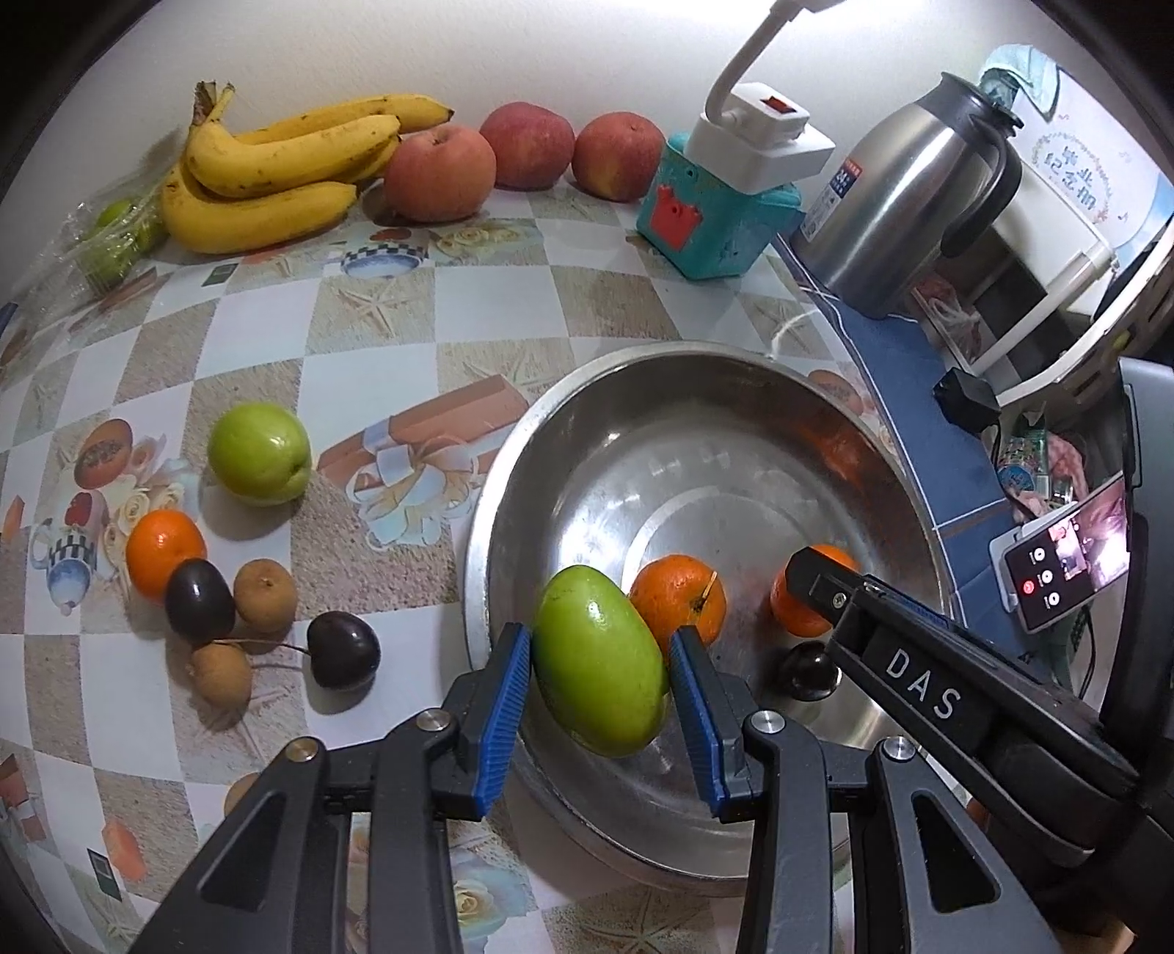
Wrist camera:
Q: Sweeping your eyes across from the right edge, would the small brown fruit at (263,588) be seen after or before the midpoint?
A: after
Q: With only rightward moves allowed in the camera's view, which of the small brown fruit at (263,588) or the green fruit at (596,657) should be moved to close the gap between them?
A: the small brown fruit
